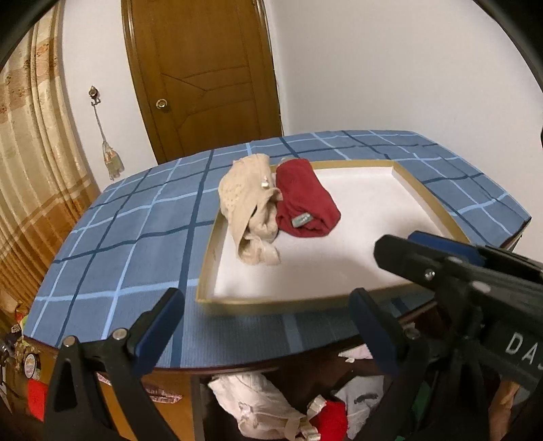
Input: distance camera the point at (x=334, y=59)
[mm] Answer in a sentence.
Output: From the viewpoint of this photo, the point at (x=334, y=59) is 747 millimeters away.
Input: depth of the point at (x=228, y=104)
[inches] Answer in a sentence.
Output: The depth of the point at (x=228, y=104) is 44.6 inches.
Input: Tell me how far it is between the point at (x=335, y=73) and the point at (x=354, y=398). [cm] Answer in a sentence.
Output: Measured point to point, the point at (x=335, y=73) and the point at (x=354, y=398) are 123.5 centimeters apart.
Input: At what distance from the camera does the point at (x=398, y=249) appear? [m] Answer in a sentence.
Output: The estimated depth of the point at (x=398, y=249) from the camera is 0.087 meters.
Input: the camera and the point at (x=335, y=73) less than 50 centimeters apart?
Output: no
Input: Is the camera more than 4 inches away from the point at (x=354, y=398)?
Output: yes
